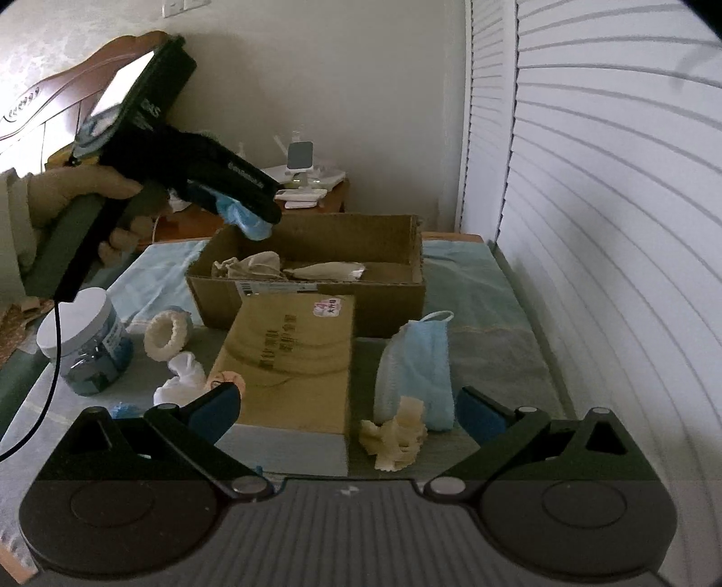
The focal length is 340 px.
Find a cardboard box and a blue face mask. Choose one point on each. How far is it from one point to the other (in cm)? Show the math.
Cardboard box: pixel (287, 343), depth ≈ 22.6 cm
Blue face mask: pixel (414, 359), depth ≈ 24.2 cm
Difference across the image ≈ 9.1 cm
Depth difference = 24.2 − 22.6 = 1.6 cm
Distance = √(difference across the image² + depth difference²) = √(9.1² + 1.6²) = 9.2 cm
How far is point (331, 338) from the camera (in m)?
0.23
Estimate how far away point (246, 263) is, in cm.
32.1
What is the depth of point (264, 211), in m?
0.24
